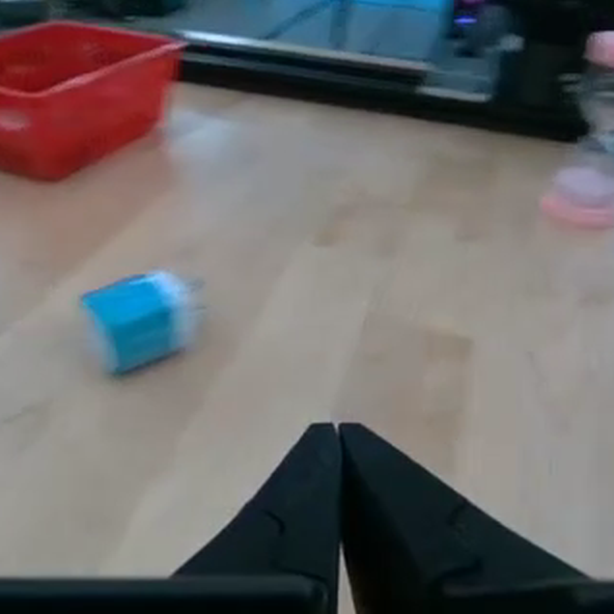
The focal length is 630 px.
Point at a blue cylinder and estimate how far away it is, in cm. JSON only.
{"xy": [138, 321], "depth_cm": 23.2}
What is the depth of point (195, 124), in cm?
46.4
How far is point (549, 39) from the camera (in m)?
0.462
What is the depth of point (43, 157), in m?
0.362
